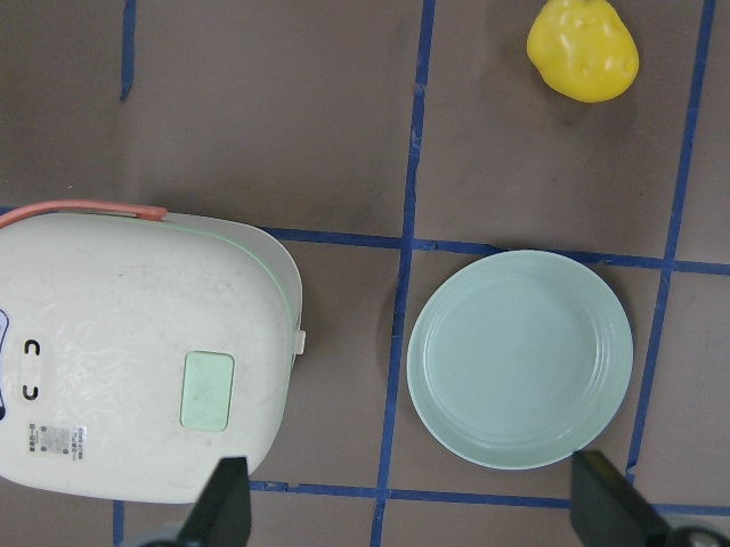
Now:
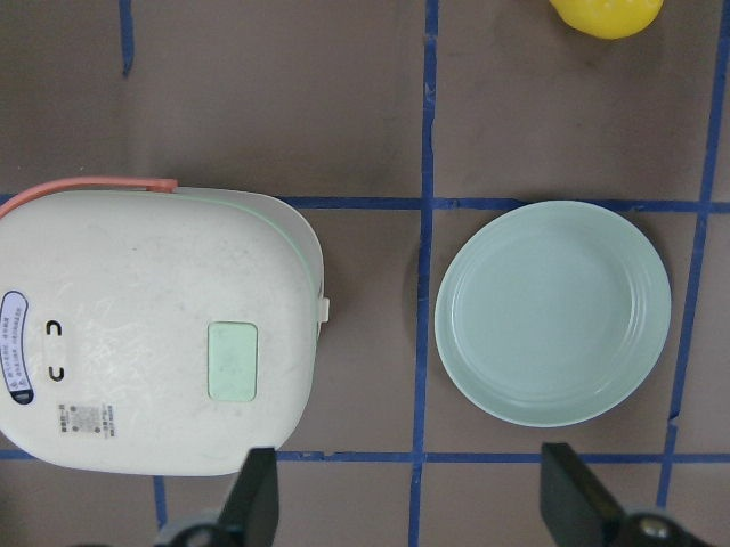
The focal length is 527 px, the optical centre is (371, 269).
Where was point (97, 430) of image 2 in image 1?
[65, 451]
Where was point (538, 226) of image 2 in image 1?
[512, 273]
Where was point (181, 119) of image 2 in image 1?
[174, 146]
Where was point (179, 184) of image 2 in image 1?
[168, 210]
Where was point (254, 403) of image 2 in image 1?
[225, 433]
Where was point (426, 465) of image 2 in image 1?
[389, 501]
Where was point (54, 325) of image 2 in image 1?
[32, 344]
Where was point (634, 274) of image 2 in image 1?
[600, 324]
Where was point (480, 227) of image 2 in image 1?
[456, 270]
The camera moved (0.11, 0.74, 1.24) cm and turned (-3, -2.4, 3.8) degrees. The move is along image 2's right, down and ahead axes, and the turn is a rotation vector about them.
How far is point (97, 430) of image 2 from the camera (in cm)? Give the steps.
Match in image 1: (65, 451)
Lens distortion: small
Without the rotation = (65, 451) rotated by (3, 2.4, -3.8) degrees = (110, 435)
Parallax in x = 110 - 97 = 13 px
Pixels from centre = 110 - 371 = -261 px
Depth = (focal length * move right - pixels from centre * move ahead) / parallax = (527 * 0.11 - (-261) * 1.24) / 13 = (57.97 - (-323.64)) / 13 = 381.61 / 13 = 29.4 cm
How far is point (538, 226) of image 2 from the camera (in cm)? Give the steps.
Match in image 1: (512, 273)
Lens distortion: small
Without the rotation = (512, 273) rotated by (3, 2.4, -3.8) degrees = (535, 235)
Parallax in y = 235 - 226 = 9 px, too small to triangulate
Estimated depth ~ 44.3 cm
